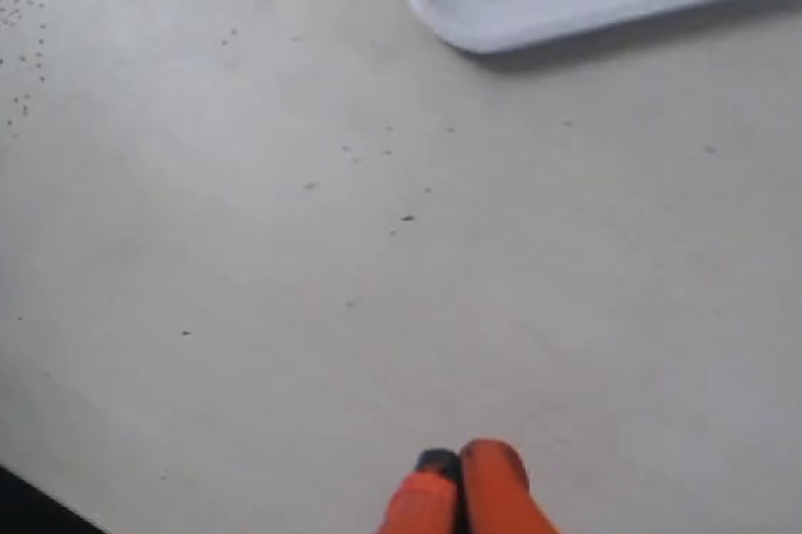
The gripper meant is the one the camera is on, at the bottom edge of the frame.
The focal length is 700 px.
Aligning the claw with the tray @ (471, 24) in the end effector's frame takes 0.7 centimeters to the right and 8.2 centimeters up.
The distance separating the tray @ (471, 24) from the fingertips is 19.4 centimeters.
